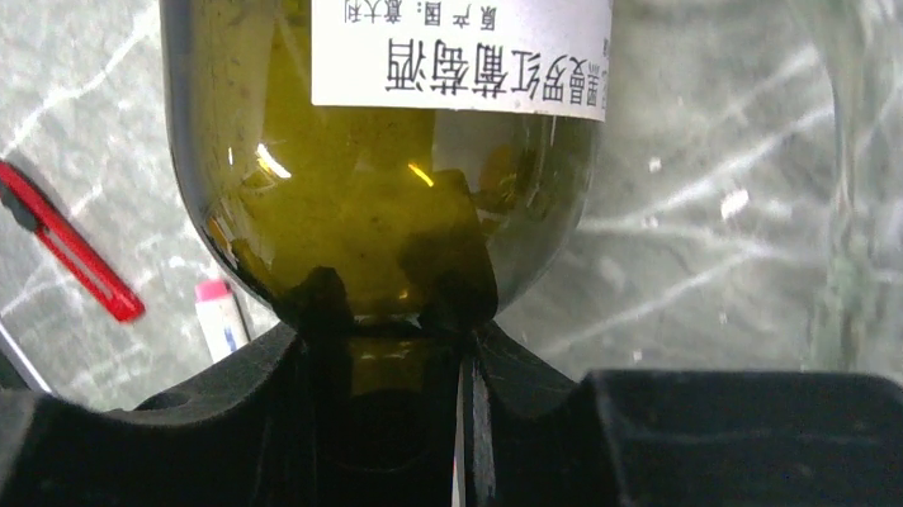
the label at <463, 17> offset left or right ... Right 1.2cm.
